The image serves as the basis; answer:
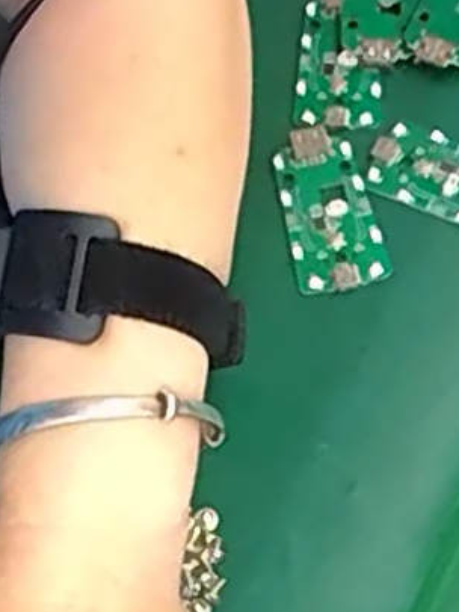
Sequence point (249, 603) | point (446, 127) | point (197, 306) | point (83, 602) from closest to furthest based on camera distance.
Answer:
point (83, 602) < point (197, 306) < point (249, 603) < point (446, 127)

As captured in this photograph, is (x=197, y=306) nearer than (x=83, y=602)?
No

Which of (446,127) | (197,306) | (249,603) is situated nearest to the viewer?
(197,306)

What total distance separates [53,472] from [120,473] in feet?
0.056

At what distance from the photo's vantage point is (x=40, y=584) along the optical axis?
24.8 centimetres

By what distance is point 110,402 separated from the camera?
0.864 ft

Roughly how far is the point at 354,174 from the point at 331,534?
0.131 meters

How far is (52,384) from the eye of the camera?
0.266 meters

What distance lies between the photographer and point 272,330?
347 millimetres

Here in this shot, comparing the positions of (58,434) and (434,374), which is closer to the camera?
(58,434)

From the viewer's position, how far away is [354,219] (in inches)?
14.33

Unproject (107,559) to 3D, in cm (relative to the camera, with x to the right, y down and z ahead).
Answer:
(-3.1, 6.4, 25.5)

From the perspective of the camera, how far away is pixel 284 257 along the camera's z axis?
0.362m

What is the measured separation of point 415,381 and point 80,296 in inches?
4.98

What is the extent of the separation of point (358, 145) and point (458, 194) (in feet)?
0.133

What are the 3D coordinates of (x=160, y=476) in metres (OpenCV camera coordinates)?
(-0.018, 0.045, 0.267)

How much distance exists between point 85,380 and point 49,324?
0.019 metres

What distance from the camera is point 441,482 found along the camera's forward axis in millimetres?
330

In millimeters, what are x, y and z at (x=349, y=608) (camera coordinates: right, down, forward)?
(37, 93, 314)

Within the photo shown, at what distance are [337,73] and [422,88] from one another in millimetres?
33

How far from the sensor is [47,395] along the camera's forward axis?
266 millimetres

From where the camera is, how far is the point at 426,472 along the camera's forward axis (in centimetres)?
33.0

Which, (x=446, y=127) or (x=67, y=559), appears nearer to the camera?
(x=67, y=559)
